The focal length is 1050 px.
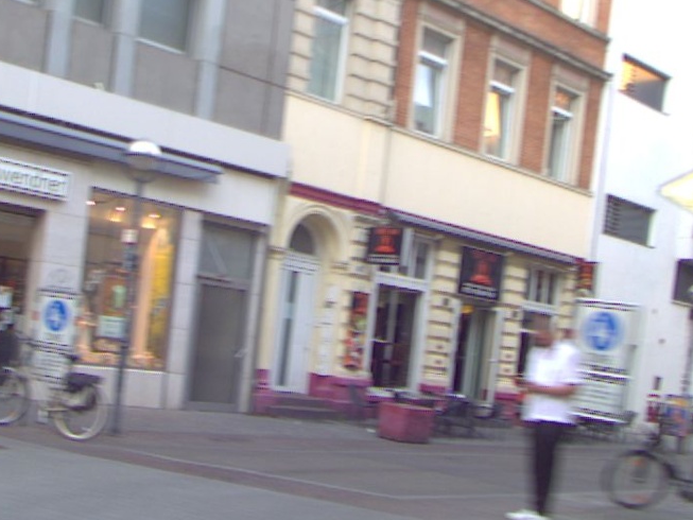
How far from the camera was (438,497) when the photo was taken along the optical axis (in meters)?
11.2

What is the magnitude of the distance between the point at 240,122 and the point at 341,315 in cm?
425

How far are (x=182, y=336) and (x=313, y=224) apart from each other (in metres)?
3.99

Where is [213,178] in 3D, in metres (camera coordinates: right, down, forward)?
(-2.25, -1.30, 17.63)

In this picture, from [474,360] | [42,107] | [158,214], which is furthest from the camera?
[474,360]

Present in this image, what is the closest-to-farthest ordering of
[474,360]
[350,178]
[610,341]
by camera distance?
1. [610,341]
2. [350,178]
3. [474,360]

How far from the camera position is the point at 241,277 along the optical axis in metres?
18.7

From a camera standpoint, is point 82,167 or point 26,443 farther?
point 82,167

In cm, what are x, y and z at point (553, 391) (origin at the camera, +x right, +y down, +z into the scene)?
(186, 116, 965)

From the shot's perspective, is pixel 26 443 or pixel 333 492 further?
pixel 26 443

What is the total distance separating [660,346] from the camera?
96.6 ft

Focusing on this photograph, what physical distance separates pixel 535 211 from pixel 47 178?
12941 mm

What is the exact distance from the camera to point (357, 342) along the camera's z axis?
20.4 metres

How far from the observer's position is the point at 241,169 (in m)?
18.3

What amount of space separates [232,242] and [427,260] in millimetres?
5412

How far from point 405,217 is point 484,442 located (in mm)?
4647

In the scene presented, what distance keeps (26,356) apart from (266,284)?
4959mm

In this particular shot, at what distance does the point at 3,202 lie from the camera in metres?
15.1

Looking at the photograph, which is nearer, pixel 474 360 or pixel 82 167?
pixel 82 167

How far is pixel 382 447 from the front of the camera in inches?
664

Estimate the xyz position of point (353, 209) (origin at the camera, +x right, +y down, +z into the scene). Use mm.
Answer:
(100, -914, 20503)

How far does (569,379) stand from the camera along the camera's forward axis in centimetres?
965

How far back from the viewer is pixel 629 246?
28021 millimetres
